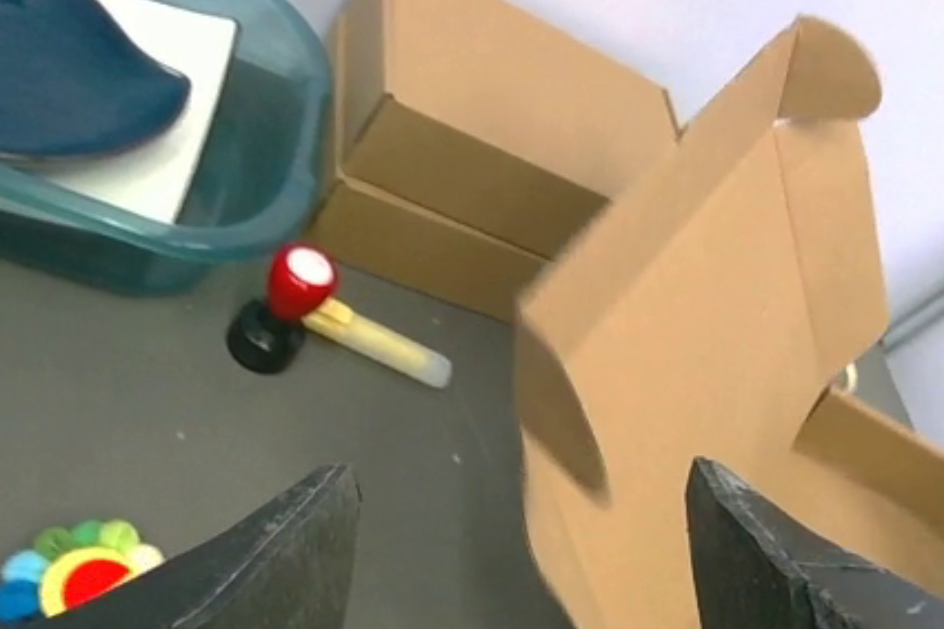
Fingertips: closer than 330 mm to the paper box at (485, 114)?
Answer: no
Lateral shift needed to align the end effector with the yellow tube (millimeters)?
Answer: Looks like 62 mm to the left.
